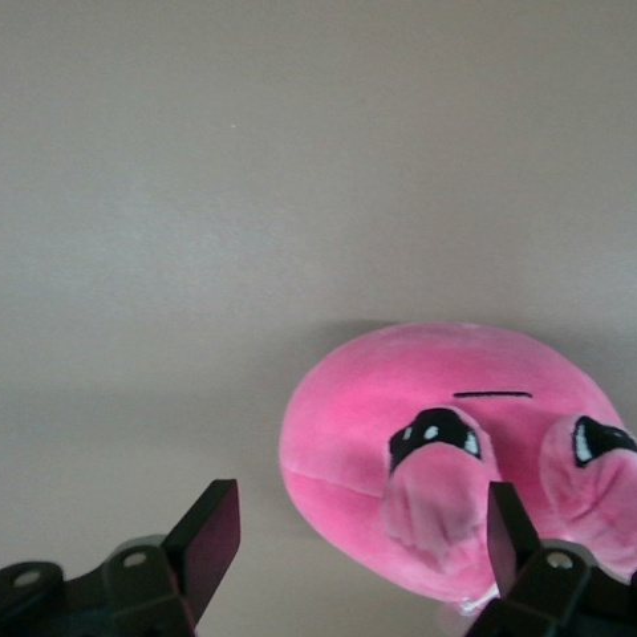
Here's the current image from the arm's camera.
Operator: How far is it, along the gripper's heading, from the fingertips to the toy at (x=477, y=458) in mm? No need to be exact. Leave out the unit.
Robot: 28
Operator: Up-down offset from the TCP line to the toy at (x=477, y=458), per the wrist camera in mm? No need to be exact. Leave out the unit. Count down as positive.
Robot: -10
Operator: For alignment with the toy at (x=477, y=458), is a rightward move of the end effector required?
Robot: Yes
